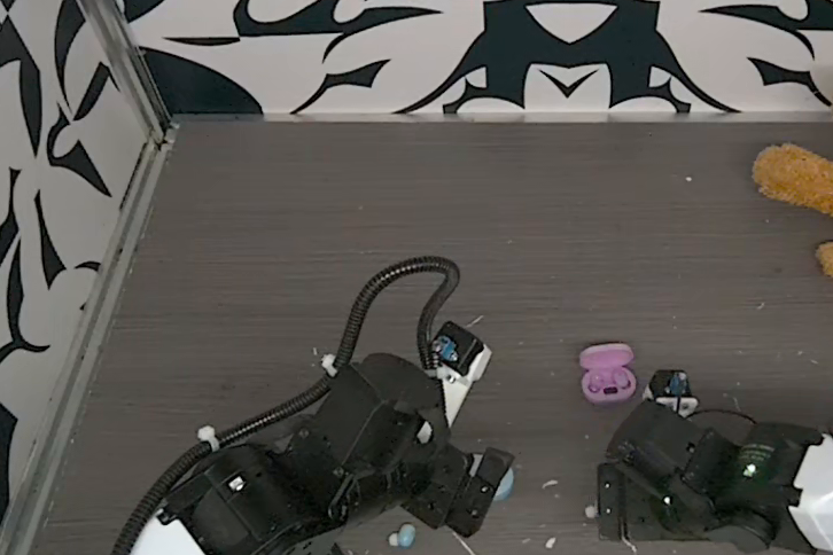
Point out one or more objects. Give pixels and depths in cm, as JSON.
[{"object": "purple earbud charging case", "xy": [606, 366], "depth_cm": 98.4}]
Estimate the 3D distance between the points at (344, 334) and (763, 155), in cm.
71.5
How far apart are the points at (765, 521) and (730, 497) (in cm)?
2.8
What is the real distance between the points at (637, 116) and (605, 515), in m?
0.68
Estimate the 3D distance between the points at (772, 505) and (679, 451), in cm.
8.8
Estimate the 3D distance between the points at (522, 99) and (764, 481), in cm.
77.6
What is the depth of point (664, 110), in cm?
128.4
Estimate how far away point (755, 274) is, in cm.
107.1
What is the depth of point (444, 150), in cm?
125.0
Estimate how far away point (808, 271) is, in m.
1.08
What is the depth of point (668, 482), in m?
0.66
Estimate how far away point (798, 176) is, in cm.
108.8
